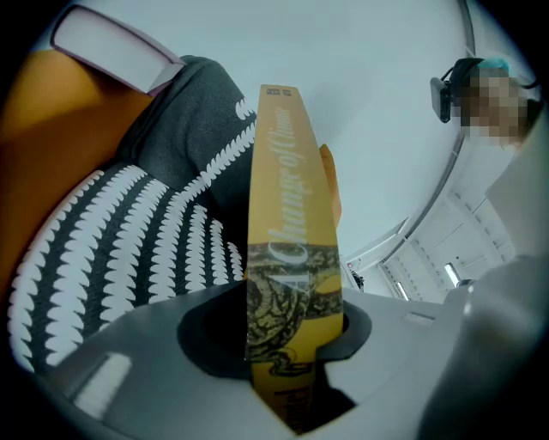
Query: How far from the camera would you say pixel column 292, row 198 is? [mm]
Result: 78 millimeters, roughly.
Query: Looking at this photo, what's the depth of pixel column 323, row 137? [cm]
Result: About 42.9 centimeters from the camera.
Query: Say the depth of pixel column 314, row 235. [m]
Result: I'd say 0.073 meters.
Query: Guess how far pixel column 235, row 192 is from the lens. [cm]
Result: Roughly 38.2 centimeters from the viewpoint.
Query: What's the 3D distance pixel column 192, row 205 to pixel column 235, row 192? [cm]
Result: Somewhere around 13.2 centimeters.
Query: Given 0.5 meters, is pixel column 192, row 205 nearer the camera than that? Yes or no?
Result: yes
